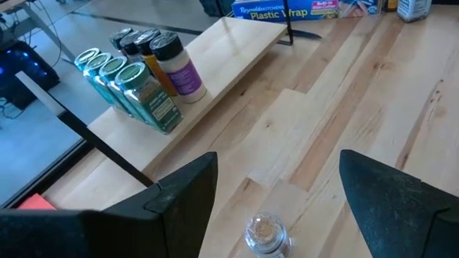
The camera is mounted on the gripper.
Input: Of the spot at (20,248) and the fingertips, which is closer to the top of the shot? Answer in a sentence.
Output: The fingertips are closer to the top edge than the spot at (20,248).
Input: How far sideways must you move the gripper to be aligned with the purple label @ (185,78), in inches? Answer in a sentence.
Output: The left/right displacement of the purple label @ (185,78) relative to the tool tip is 4.6in to the left.
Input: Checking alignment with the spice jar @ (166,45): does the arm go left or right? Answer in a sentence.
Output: Relative to my fingers, the spice jar @ (166,45) is on my left.
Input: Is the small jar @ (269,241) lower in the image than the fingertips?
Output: Yes.
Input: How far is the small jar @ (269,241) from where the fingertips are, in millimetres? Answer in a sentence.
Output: Measured at the fingertips, my distance to the small jar @ (269,241) is 164mm.
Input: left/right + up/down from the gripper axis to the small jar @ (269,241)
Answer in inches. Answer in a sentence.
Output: It's 0.2in to the right and 5.4in down in the gripper's frame.
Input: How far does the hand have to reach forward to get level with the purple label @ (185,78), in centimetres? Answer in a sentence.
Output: In the pointing direction, the distance still to close between the jaws and the purple label @ (185,78) is 30.0cm.
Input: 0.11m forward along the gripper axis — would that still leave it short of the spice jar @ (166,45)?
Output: yes
